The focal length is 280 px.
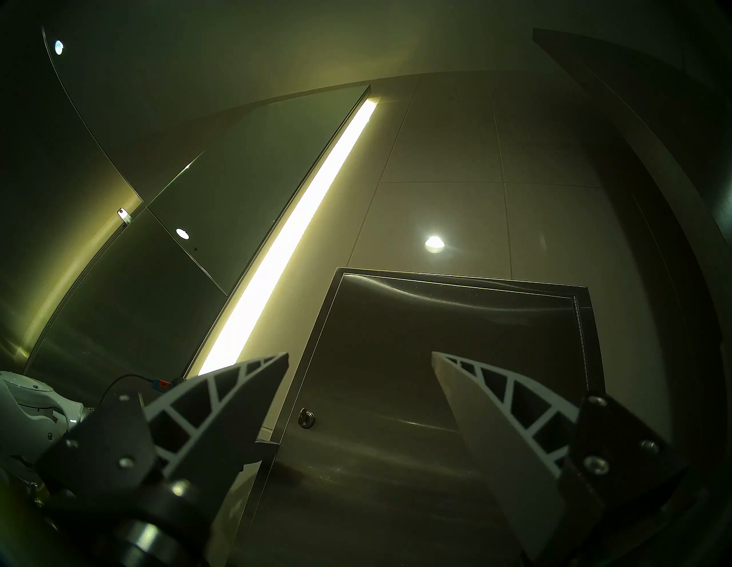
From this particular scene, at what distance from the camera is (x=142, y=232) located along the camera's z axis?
856mm

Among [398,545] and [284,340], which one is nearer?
[398,545]

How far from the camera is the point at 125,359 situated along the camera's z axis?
718 mm

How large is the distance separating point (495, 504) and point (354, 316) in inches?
12.28

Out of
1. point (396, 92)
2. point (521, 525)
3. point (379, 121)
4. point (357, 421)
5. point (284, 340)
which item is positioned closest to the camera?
point (521, 525)

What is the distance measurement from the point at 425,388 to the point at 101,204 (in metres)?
1.155

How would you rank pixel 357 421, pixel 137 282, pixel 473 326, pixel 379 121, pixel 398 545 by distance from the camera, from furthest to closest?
pixel 379 121
pixel 137 282
pixel 473 326
pixel 357 421
pixel 398 545

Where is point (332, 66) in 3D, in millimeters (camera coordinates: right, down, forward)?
(-135, -1029, 1217)

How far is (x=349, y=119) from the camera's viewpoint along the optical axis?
0.887 meters

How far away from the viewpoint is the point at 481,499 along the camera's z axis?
0.890ft

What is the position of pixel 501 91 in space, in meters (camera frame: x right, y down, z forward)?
(0.522, -0.708, 0.921)

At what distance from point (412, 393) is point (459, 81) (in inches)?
48.79

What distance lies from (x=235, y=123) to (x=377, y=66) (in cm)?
72.6

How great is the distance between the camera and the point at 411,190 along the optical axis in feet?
2.148

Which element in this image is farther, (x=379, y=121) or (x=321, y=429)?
(x=379, y=121)

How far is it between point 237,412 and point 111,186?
3.883ft

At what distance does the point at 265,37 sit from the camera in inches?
44.89

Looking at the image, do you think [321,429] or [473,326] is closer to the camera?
[321,429]

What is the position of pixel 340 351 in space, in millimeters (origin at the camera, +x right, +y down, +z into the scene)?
(-30, 105, 412)

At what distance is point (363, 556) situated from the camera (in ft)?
0.838

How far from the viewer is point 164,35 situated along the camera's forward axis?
1.134 metres

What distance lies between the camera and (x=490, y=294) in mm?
436

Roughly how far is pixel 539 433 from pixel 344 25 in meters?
1.525
